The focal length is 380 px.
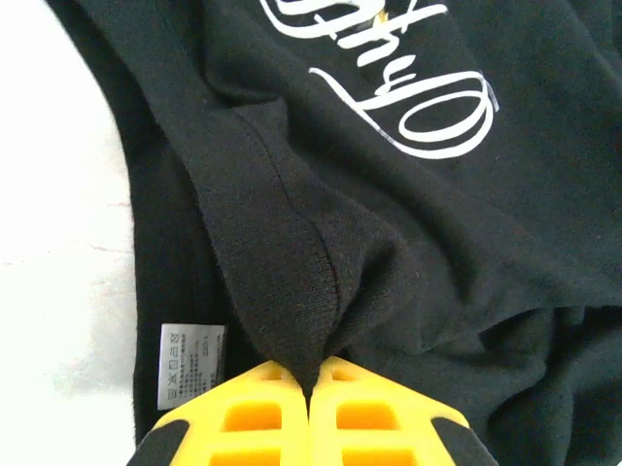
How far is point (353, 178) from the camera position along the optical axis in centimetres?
14.9

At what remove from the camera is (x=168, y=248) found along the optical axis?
134mm

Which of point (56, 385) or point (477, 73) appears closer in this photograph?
point (56, 385)

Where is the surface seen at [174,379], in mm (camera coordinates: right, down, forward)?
(-44, 49, 127)

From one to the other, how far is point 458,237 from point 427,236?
0.012m

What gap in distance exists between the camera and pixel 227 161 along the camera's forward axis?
0.116 metres

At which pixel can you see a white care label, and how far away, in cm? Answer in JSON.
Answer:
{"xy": [191, 362], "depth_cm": 12.8}

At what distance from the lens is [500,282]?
163mm

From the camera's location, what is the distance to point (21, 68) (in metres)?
0.132

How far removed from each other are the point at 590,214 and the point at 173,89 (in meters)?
0.196

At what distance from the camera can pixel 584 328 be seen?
0.195 meters

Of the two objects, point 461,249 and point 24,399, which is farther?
point 461,249

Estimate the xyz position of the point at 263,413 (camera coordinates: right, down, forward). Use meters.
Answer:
(-0.008, 0.034, 0.072)

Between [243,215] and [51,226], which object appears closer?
[243,215]

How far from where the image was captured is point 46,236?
0.129 metres

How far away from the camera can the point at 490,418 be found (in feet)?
0.575

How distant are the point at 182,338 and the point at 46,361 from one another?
44 mm

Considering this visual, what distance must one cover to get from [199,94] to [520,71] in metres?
0.152
